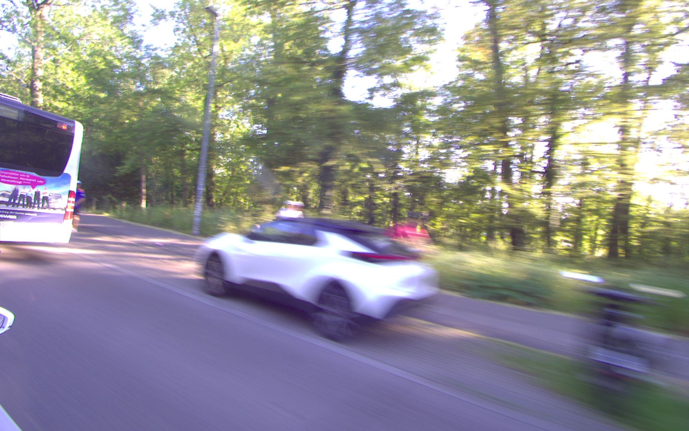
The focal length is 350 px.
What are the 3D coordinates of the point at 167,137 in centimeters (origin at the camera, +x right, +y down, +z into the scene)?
(-872, -413, 1730)

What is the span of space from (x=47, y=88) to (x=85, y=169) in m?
25.6

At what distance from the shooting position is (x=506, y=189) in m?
15.9

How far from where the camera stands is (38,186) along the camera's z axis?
6.28 metres

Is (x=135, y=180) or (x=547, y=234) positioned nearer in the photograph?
(x=547, y=234)

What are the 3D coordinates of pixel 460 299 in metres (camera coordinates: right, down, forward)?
(2.62, 1.62, 8.10)

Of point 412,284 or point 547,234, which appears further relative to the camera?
point 547,234

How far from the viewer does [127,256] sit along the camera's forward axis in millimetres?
9305

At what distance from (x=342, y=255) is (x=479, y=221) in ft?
46.4

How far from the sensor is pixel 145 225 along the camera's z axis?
1665cm

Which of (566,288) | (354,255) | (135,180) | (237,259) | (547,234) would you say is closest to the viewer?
(354,255)

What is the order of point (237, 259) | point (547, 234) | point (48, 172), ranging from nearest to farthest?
1. point (237, 259)
2. point (48, 172)
3. point (547, 234)

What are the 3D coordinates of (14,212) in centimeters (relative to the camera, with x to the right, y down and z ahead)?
(-565, -20, 603)

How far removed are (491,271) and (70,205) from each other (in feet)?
30.0

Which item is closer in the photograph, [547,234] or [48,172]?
[48,172]

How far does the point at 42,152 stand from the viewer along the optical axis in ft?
20.5

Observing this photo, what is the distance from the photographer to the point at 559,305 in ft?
25.4

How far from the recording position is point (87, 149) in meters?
6.85

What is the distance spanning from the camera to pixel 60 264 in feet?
24.3

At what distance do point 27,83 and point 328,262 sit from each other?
33.6 metres

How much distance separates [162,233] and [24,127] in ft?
29.7

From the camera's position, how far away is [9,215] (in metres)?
5.99

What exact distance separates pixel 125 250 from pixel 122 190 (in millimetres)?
16731
